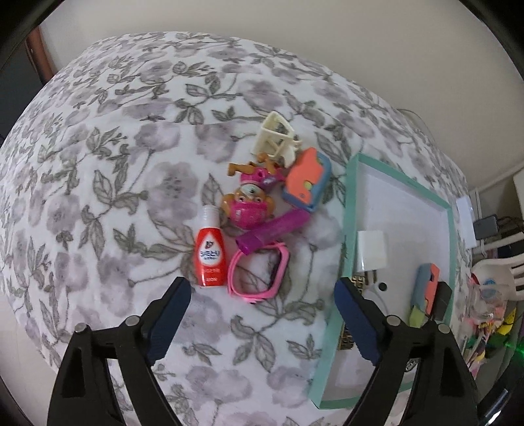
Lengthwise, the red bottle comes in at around 0.07m.
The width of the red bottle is 0.03m.
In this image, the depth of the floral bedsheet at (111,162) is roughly 0.19m.
